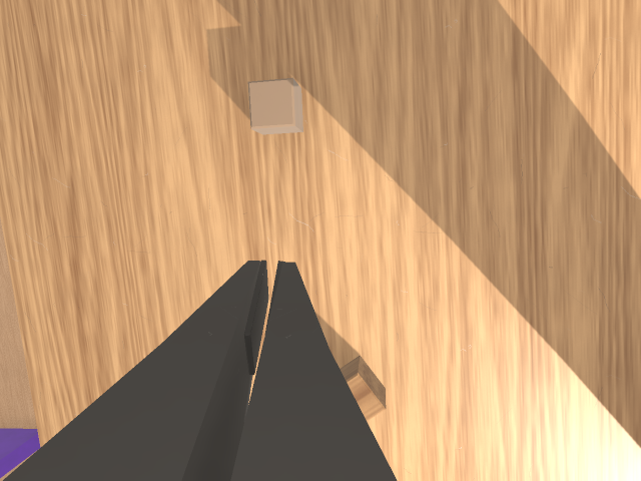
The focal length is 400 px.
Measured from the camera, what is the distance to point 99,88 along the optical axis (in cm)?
30.7

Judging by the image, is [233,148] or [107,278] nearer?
[233,148]

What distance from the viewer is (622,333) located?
27.3 centimetres

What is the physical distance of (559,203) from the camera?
10.59 inches

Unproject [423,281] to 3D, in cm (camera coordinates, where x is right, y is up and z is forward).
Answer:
(7.4, -2.9, 28.9)

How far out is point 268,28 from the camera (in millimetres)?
283

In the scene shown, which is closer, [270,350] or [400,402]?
[270,350]

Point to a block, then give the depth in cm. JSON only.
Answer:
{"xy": [275, 106], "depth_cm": 25.9}

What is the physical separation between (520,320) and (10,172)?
0.411 meters

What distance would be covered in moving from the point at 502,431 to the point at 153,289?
286 millimetres

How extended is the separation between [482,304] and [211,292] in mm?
202

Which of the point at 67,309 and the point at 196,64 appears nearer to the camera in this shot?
the point at 196,64

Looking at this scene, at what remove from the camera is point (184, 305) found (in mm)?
319

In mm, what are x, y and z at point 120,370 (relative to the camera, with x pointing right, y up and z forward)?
(-167, -108, 335)

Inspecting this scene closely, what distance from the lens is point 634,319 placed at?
271 mm

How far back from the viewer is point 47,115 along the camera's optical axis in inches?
12.43

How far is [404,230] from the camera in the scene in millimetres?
286

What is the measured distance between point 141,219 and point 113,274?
5.2 cm

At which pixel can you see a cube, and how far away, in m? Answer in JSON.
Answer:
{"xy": [365, 387], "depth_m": 0.272}
